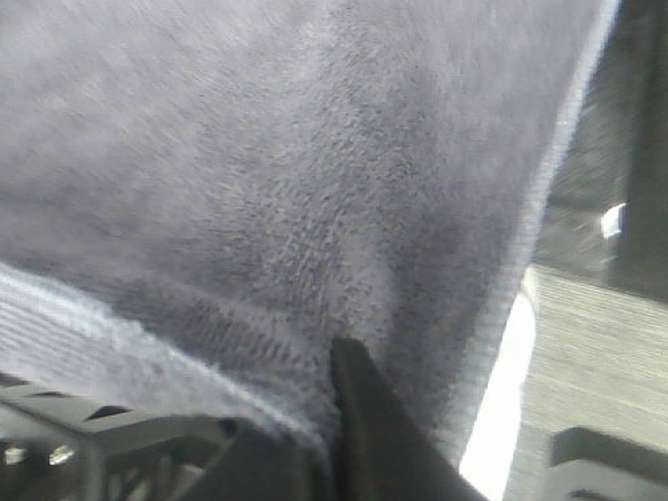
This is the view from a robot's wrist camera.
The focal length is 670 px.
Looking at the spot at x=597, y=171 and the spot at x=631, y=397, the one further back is the spot at x=631, y=397.
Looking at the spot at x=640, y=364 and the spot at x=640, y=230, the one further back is the spot at x=640, y=364.
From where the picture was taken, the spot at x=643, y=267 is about 271 mm away.
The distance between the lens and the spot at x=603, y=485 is 259 mm.
